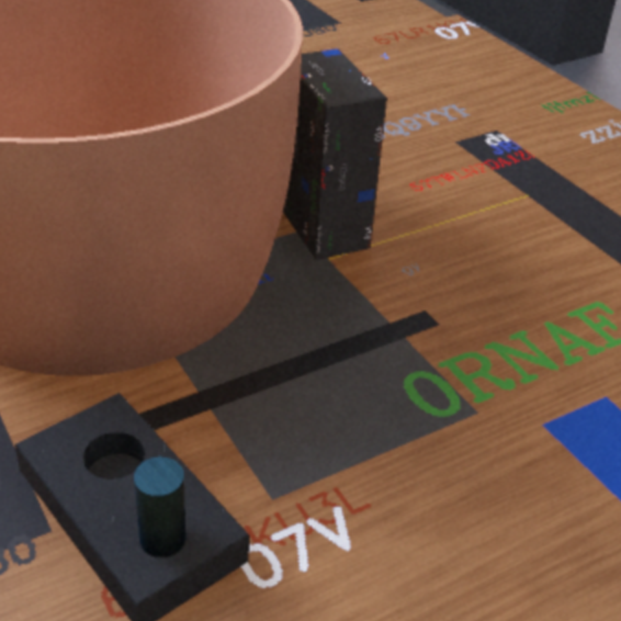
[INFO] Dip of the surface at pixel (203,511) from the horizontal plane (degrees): 0 deg
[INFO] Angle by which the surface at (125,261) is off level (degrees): 85 deg
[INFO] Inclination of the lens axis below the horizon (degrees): 40 deg
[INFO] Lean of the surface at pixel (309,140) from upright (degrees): 0 deg
